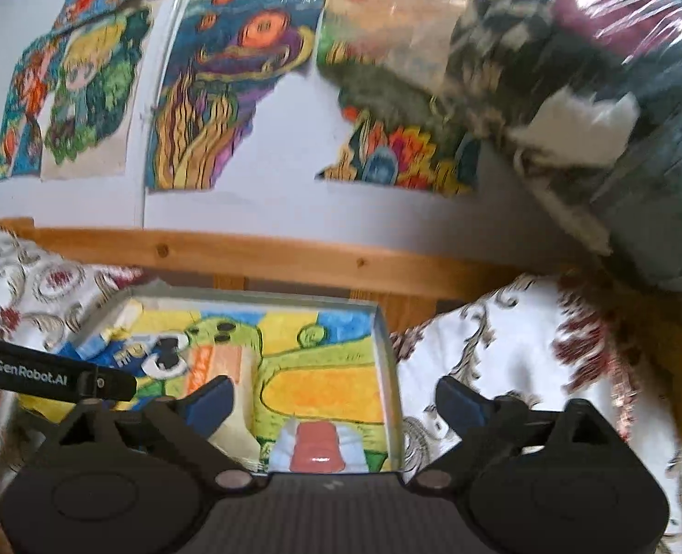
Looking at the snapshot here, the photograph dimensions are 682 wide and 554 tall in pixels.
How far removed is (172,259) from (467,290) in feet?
1.338

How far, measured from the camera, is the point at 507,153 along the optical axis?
11.90 inches

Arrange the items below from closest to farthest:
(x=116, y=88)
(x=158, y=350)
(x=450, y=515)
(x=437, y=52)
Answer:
1. (x=450, y=515)
2. (x=158, y=350)
3. (x=437, y=52)
4. (x=116, y=88)

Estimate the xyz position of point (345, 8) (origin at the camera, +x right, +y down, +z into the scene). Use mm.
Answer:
(10, -430, 421)

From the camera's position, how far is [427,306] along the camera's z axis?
17.28 inches

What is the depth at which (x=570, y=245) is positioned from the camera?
473mm

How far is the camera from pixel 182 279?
44.5cm

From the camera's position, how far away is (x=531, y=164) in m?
0.285

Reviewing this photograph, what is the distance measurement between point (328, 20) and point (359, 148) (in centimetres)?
22.8

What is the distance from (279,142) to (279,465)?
428 mm

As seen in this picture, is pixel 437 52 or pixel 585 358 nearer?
pixel 585 358

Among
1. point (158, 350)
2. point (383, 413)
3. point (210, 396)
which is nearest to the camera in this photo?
point (210, 396)

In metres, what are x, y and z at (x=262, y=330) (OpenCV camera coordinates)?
(-0.094, 0.063, 0.399)

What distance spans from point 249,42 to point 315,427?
0.544m

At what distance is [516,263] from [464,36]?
358 mm

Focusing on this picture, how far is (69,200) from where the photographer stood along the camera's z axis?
0.495 meters

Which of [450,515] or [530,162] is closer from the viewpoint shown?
[450,515]

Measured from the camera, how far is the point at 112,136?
472mm

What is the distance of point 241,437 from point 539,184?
36.6 cm

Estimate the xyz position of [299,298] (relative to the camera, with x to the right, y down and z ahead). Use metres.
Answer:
(-0.051, 0.026, 0.427)

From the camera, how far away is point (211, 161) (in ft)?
1.580

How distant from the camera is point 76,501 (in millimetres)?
35
